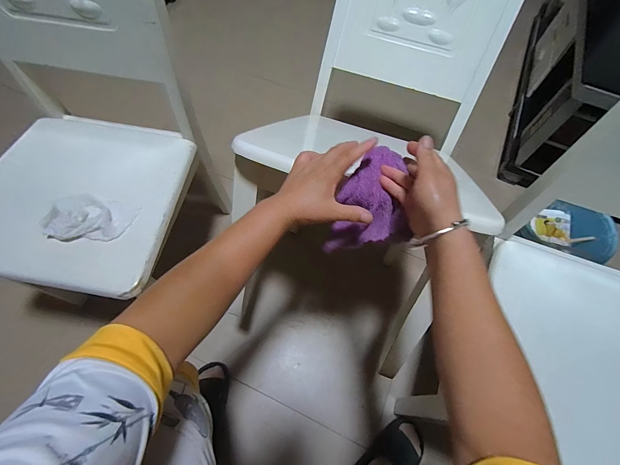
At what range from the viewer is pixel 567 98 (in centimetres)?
95.8

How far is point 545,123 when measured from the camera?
102.5 cm

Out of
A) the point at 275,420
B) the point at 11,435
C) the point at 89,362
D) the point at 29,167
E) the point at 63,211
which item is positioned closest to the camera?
the point at 11,435

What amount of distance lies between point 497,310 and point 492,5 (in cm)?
67.0

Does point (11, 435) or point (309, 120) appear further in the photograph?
point (309, 120)

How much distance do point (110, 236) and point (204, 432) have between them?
39.9 cm

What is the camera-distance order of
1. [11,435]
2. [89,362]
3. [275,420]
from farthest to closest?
[275,420] > [89,362] > [11,435]

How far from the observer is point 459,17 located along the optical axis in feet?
2.108

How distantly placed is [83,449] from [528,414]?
1.151ft

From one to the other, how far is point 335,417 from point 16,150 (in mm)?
1024

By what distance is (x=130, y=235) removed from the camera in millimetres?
606

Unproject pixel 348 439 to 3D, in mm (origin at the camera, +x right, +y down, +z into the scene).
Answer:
(102, 548, 780)

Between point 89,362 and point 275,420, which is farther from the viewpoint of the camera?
point 275,420

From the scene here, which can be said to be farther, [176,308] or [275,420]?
[275,420]

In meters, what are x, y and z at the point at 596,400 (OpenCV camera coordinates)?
(0.639, 0.374, 0.657)

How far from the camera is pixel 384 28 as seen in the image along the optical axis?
2.250 ft

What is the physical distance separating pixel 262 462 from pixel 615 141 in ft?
3.218

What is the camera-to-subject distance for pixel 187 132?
2.268 ft

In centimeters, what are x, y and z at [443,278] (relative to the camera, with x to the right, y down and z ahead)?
(14.0, 4.9, 31.0)

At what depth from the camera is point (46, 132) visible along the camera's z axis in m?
0.698

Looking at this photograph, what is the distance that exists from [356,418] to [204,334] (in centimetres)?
67.5

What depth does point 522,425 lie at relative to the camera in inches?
10.04

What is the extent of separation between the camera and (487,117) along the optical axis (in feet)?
3.960
